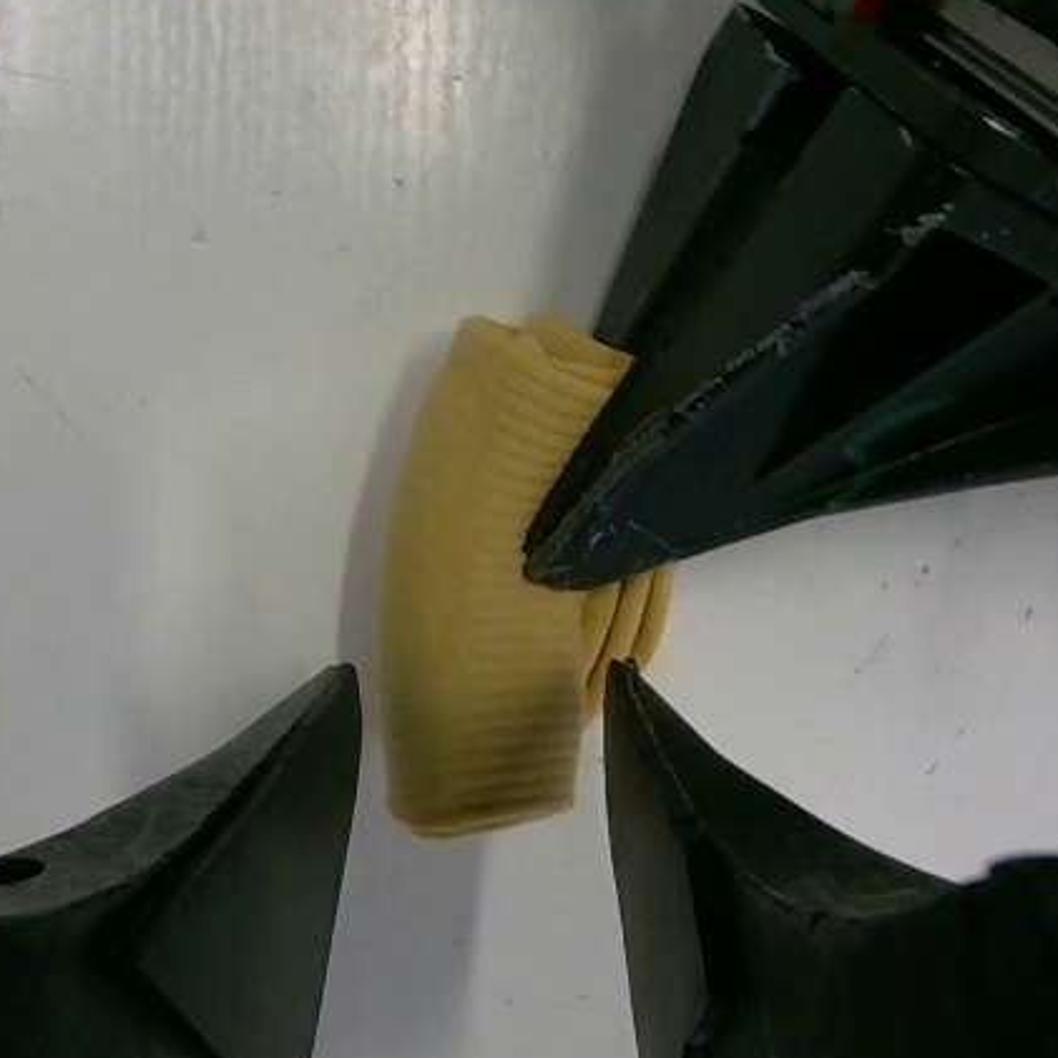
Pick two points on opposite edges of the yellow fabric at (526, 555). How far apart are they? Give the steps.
Real span ~ 7.9 cm
Edge pixels: (526, 322), (526, 820)
Span in pixels = 820 - 322 = 498 px
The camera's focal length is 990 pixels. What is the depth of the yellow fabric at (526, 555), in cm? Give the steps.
Distance from the camera = focal length * real span / span in pixels = 990 * 7.9 / 498 = 15.7 cm
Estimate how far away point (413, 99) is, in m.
0.150
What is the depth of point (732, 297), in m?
0.121
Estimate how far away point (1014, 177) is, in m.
0.096
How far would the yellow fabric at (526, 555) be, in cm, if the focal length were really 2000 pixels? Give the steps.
Distance from the camera = focal length * real span / span in pixels = 2000 * 7.9 / 498 = 31.7 cm
